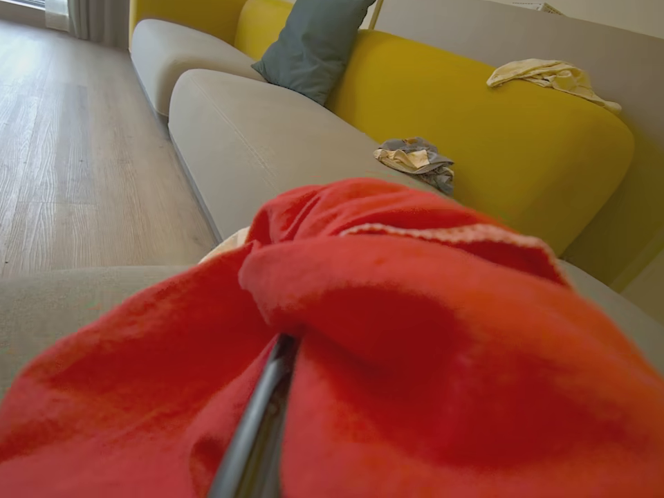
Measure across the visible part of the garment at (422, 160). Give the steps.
True size ≈ 17.8 cm
Edges: (384, 142), (453, 175)
Size in pixels = √((453 - 384)² + (175 - 142)²) = 76 px
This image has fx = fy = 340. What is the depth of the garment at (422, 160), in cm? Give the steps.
Distance from the camera = focal length × true size / size in pixels = 340 × 17.8 / 76 = 79.6 cm
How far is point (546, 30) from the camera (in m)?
0.949
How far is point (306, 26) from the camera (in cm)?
125.6
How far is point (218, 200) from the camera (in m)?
0.833
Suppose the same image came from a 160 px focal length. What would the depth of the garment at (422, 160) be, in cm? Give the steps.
Distance from the camera = focal length × true size / size in pixels = 160 × 17.8 / 76 = 37.5 cm
